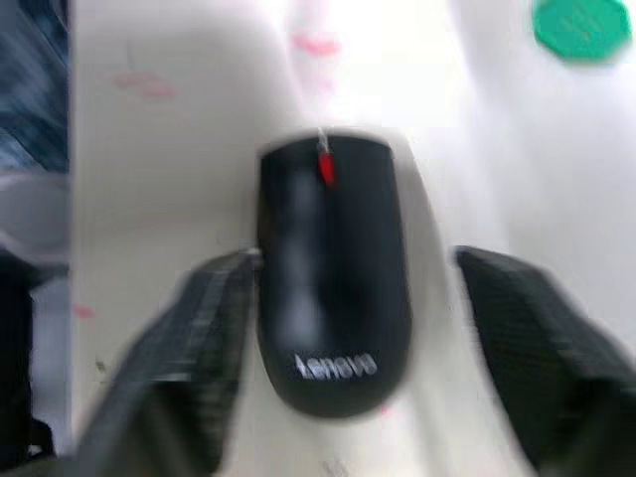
Query: Roughly how far is the smooth black mouse cover at (333, 329) from the point at (314, 400) in the actual scene? Roughly is fine. Write numbers in words.
Result: Twenty-six millimetres
Query: If you stretched a string from the point at (561, 15) straight to the point at (529, 437), how long would it be? Roughly is fine. Write numbers in words.
Result: Two hundred eighteen millimetres
Query: Work out how far the point at (399, 432) is from the point at (531, 71). Roughly is fine. Write numbers in words.
Result: One hundred ninety millimetres
Query: Next, the distance between the point at (81, 306) and the point at (169, 93). Roughly is fine. Write numbers in words.
Result: One hundred fourteen millimetres
